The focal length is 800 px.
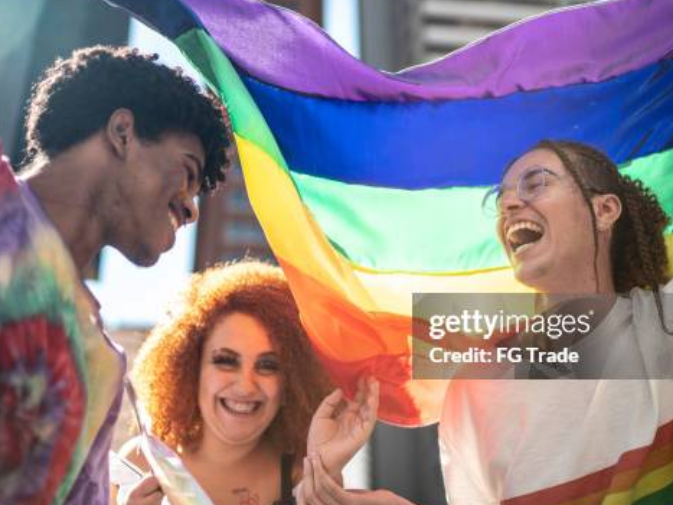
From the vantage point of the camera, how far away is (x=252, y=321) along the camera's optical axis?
327 cm

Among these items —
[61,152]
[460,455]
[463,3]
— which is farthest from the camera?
[463,3]

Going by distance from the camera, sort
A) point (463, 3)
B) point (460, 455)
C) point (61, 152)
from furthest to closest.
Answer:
point (463, 3) → point (460, 455) → point (61, 152)

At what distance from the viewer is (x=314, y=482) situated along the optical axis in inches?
110

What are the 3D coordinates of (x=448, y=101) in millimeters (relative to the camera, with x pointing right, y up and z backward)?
(465, 623, -3316)

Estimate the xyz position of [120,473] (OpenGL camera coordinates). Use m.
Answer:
(-0.77, -0.78, -2.86)

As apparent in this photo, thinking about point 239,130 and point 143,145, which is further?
point 239,130

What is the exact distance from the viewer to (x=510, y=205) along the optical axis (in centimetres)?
312

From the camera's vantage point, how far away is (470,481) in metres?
2.83

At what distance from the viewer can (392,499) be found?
276 cm

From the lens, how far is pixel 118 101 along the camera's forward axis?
256 centimetres

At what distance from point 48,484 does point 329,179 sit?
159 cm

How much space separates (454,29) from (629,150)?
38.1 meters

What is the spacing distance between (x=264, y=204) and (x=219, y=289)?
1.79ft

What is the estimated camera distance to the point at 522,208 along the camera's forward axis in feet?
10.1

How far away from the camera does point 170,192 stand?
257 cm

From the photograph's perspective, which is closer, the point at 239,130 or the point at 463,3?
the point at 239,130

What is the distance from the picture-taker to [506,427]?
2848mm

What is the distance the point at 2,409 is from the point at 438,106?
2.04 m

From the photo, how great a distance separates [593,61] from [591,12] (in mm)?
198

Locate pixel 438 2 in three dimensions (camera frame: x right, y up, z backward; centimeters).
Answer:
(517, 1264, -4046)

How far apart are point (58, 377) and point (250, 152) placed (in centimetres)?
116
